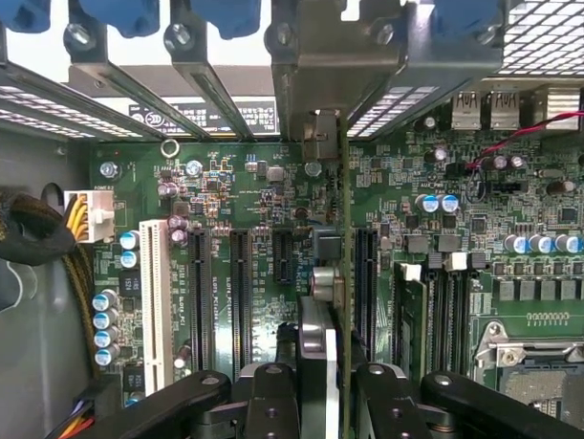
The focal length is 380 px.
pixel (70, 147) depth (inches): 7.0
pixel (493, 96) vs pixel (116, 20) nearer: pixel (116, 20)
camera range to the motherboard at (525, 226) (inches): 7.4
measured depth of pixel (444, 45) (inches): 2.9
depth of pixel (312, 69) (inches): 3.2
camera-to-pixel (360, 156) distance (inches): 7.3
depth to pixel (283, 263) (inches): 7.3
